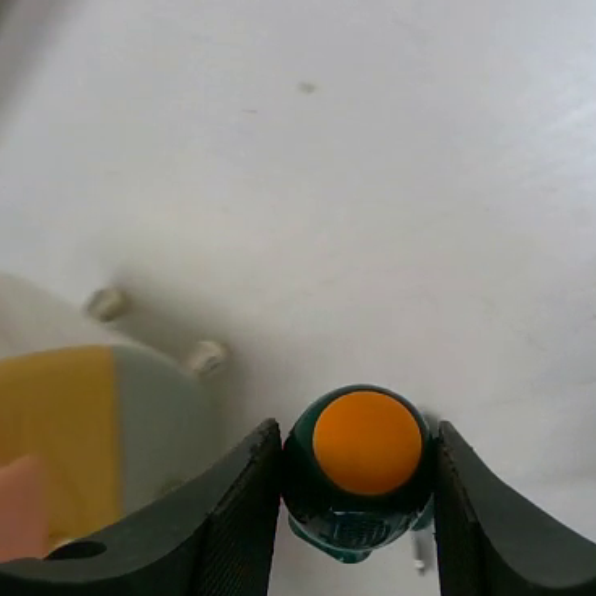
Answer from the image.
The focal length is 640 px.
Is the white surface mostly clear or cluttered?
Mostly clear
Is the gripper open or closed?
Closed around an object
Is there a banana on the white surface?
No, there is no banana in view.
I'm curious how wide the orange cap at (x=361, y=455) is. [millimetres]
About 22mm, judging by the image.
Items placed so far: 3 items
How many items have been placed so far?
So far, 3 items have been placed.
